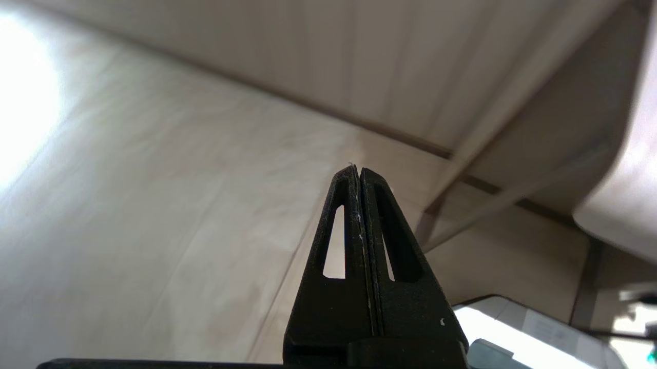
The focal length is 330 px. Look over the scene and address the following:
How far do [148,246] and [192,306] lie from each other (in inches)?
8.83

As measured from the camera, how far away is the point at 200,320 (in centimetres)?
91.7

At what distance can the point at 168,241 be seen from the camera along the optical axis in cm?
98.0

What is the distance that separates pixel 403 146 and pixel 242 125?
21.08 inches

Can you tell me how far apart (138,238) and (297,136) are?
1.877 feet

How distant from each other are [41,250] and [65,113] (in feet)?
1.557

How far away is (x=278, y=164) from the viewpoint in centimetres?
107.3

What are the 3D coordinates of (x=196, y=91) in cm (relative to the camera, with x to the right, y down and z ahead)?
(-46.7, -34.2, 115.6)

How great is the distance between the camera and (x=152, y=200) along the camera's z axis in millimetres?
1017

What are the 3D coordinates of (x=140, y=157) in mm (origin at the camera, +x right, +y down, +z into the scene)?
(-617, -105, 1074)

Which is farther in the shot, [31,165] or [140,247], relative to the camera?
[31,165]

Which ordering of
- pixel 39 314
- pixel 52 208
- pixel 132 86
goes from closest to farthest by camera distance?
pixel 39 314 < pixel 52 208 < pixel 132 86

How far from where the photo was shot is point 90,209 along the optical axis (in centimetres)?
101.2

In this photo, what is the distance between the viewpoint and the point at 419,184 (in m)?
1.052

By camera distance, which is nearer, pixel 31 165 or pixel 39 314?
pixel 39 314

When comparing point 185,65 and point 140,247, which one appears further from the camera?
point 185,65

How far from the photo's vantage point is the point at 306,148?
1086 millimetres

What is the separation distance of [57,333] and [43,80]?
886 mm

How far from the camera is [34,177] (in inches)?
41.66

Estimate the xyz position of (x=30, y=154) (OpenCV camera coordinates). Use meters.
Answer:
(-0.996, -0.115, 1.092)

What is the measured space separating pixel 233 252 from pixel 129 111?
627 millimetres

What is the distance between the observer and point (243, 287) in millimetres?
944

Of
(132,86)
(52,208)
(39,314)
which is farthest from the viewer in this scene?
(132,86)
